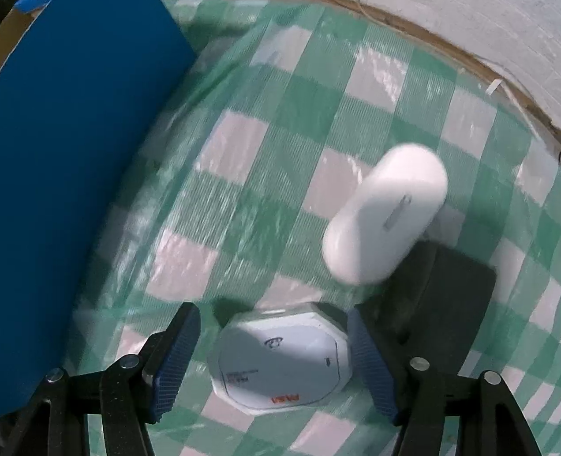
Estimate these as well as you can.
Question: What depth would a depth sensor at the camera report for the spot at pixel x=285, y=423 (centimeters)? Tell me briefly.
Answer: The depth is 13.3 centimeters.

Question: Give me the range from the camera to the spot at pixel x=189, y=279. [centimeters] Tell me briefly.
Answer: Approximately 13.5 centimeters.

Question: Find the depth of the spot at pixel x=166, y=160. [centimeters] Tell me briefly.
Answer: Depth: 14.3 centimeters.

Question: how far away is the spot at pixel x=305, y=355 from the camera in this shot
[centimeters] Tell me briefly.
Answer: Maybe 11.6 centimeters.

Question: Depth to the spot at pixel x=340, y=377, please. [centimeters] Tell me briefly.
Answer: Depth: 11.5 centimeters.

Question: Give me the depth of the spot at pixel x=471, y=88. [centimeters] Tell me briefly.
Answer: About 11.9 centimeters.

Question: Estimate the camera's range to the spot at pixel x=202, y=323. [centimeters] Tell me briefly.
Answer: 13.5 centimeters or so.

Question: Say how far the spot at pixel x=202, y=323 is from the spot at pixel x=305, y=355. [centimeters] Tell me briefly.
Answer: Around 5.8 centimeters, point to point.

